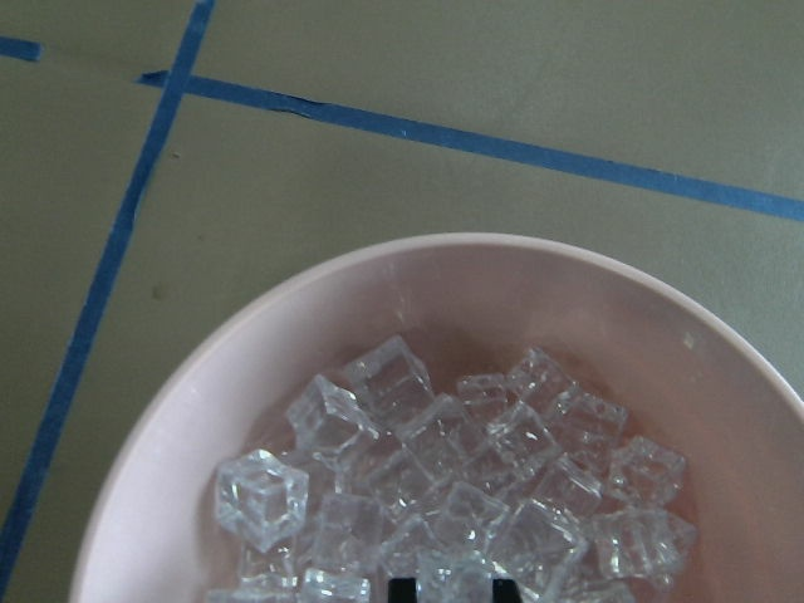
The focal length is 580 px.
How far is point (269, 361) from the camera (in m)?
0.181
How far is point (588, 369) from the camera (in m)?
0.206
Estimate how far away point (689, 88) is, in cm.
28.0
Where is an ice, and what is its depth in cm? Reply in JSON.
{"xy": [260, 505], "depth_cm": 19.4}
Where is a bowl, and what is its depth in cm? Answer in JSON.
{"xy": [470, 300], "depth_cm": 18.7}
